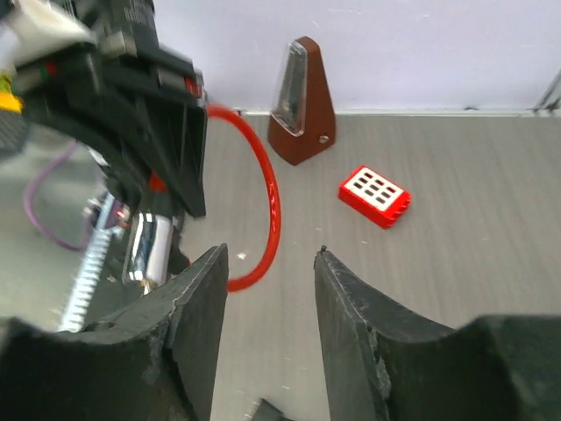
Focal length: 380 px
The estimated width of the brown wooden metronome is 0.09 m.
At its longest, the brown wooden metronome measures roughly 0.21 m.
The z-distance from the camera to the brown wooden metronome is 0.61 m.
